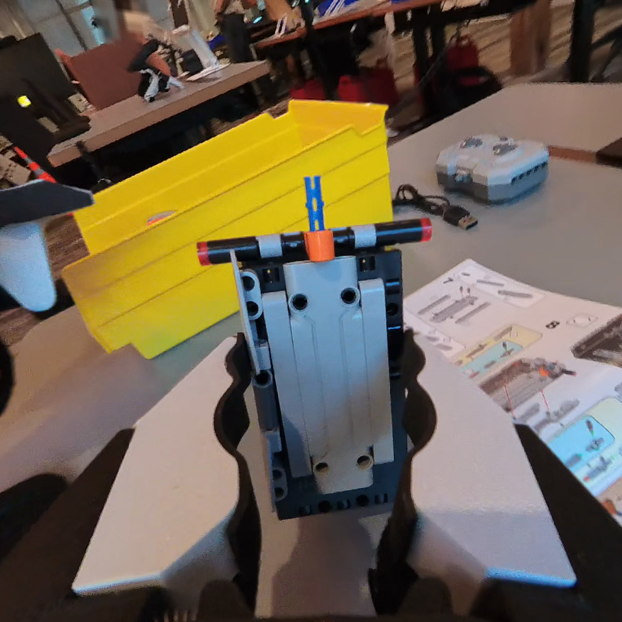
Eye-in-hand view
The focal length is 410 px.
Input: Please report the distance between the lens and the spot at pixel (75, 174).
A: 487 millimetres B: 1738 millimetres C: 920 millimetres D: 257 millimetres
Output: B
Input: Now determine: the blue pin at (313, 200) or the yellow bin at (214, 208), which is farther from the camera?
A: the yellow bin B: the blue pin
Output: A
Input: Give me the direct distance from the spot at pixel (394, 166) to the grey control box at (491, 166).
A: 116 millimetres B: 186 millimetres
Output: B
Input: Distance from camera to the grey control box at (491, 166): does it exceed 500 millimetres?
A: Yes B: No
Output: B
